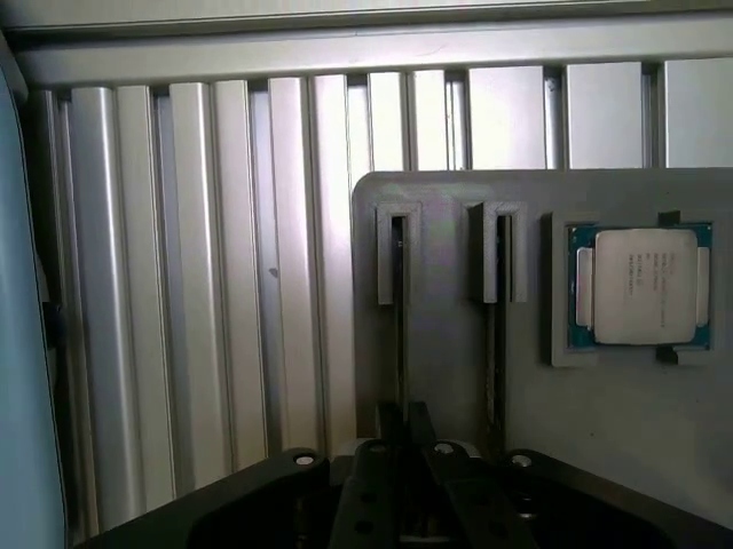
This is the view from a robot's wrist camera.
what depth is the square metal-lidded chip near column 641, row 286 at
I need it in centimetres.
It's roughly 16.1 centimeters from the lens.

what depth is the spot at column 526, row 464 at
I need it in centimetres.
It's roughly 10.1 centimeters from the lens.

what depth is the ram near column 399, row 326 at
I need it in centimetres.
It's roughly 16.9 centimeters from the lens.

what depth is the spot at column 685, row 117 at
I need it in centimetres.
It's roughly 18.0 centimeters from the lens.

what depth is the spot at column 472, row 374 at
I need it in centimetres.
It's roughly 17.7 centimeters from the lens.

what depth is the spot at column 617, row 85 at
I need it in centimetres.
It's roughly 18.0 centimeters from the lens.

